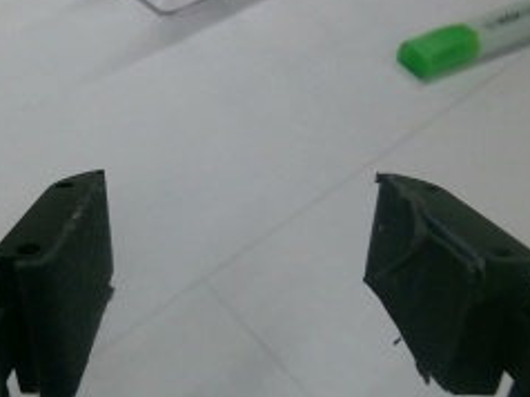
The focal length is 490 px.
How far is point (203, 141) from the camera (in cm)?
23.6
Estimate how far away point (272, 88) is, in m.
0.259
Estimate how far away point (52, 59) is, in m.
0.264
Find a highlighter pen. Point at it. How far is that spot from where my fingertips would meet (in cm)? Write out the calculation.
Where the fingertips would meet: at (230, 233), depth ≈ 10.8 cm
Highlighter pen: at (457, 45), depth ≈ 26.3 cm
Ahead = object depth − fingertip depth = 26.3 − 10.8 = 15.5 cm
Right of the fingertips ≈ 13.1 cm
Down from the fingertips ≈ -11.0 cm
Straight-line distance = √(ahead² + right² + down²) = √(15.5² + 13.1² + (-11.0)²) = 23.1 cm
